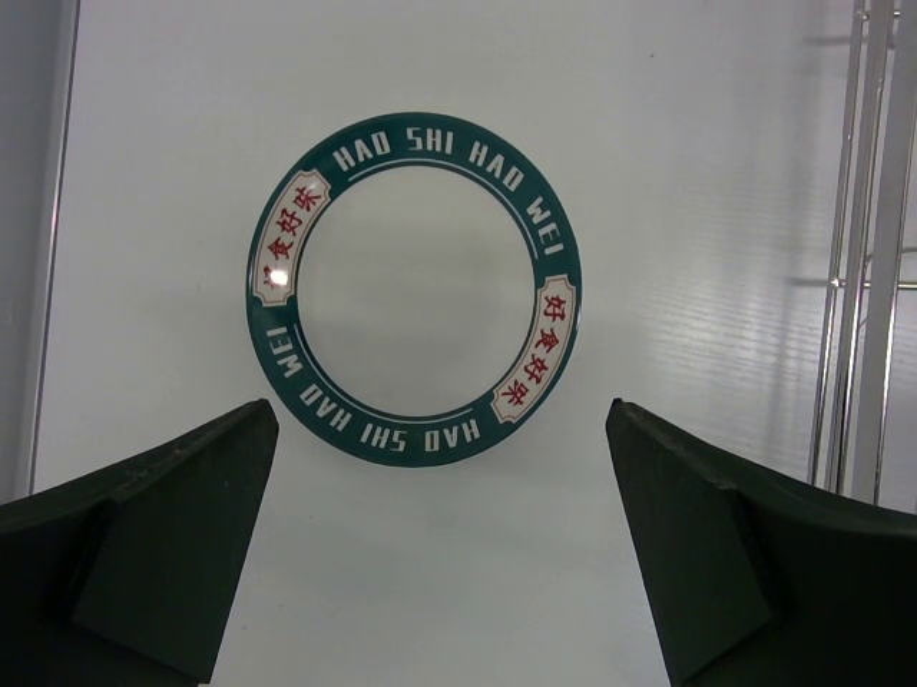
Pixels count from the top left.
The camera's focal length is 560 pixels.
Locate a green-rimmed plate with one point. 414,286
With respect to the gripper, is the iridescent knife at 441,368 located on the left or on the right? not visible
